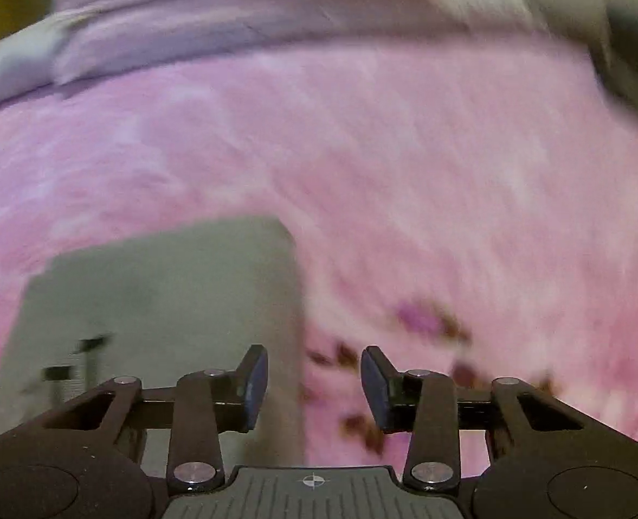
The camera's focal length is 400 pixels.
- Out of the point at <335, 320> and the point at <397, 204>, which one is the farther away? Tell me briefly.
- The point at <397, 204> is further.
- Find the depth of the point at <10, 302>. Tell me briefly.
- Depth: 28.2 centimeters.
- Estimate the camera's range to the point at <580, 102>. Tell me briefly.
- Estimated at 48.1 centimeters.
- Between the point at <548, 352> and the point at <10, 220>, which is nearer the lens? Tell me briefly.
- That's the point at <548, 352>.
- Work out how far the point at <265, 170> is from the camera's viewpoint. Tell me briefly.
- It's roughly 38.3 centimeters from the lens.
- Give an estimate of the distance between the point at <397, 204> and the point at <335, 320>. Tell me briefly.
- Around 12.8 centimeters.
